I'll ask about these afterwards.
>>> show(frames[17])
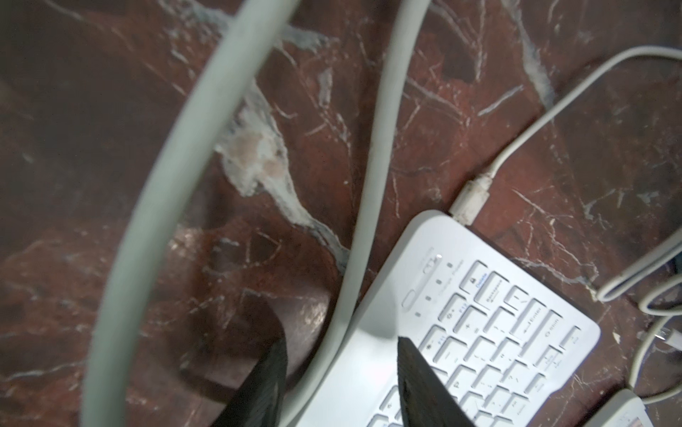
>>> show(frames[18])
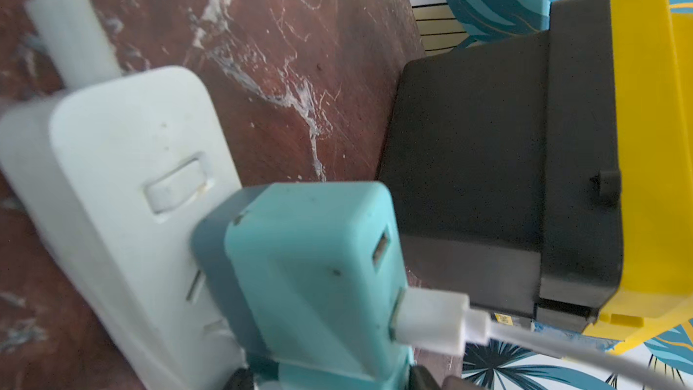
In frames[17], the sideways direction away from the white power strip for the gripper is left.
